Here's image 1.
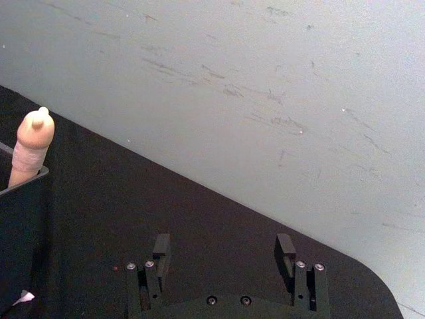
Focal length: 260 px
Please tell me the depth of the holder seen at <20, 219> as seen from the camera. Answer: 16.4cm
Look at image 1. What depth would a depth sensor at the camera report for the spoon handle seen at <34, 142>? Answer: 14.3cm
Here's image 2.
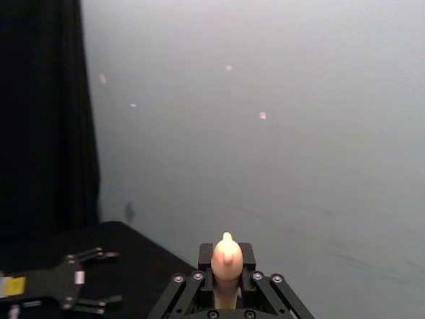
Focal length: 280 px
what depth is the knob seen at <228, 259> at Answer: 13.4cm
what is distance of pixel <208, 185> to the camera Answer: 60.6cm
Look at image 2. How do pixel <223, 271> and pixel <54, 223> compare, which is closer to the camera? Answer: Pixel <223, 271>
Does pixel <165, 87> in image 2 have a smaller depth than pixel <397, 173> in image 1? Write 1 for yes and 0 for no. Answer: 0
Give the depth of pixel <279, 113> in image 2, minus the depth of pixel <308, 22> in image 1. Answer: 12.5cm
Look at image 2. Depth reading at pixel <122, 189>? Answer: 88.8cm
